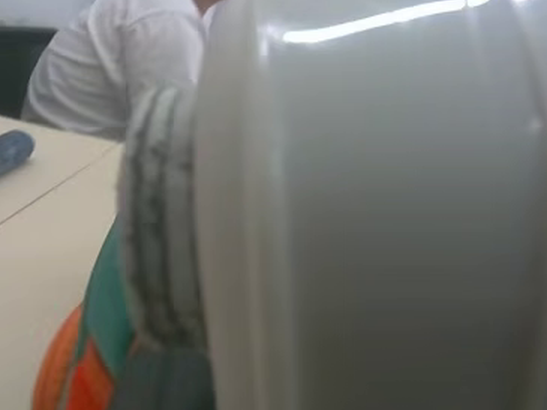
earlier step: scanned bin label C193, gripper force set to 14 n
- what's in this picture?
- a blurry close-up of a big, shiny, pale grey object with a ridged grey part beside it, some green and orange stuff below, and someone in a white shirt behind.
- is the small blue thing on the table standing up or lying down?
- it looks like it's lying on its side.
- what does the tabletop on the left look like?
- it's a plain cream-coloured surface with a thin dark seam running across it.
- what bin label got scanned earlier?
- the bin label was C193.
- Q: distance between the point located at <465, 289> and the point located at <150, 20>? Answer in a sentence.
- Measured point to point, the point located at <465, 289> and the point located at <150, 20> are 89.1 cm apart.
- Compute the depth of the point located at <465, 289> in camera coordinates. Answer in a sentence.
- The point located at <465, 289> appears at a camera distance of 5.0 cm.
